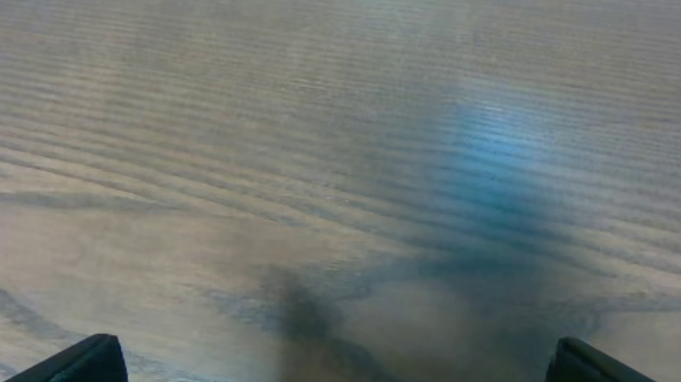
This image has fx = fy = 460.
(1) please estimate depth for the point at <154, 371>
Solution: 18.0 centimetres from the camera.
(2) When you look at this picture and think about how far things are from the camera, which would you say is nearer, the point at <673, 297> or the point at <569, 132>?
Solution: The nearer one is the point at <673, 297>.
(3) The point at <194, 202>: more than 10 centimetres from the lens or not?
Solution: Yes.
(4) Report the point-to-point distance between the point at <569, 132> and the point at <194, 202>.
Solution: It's about 18.0 centimetres.
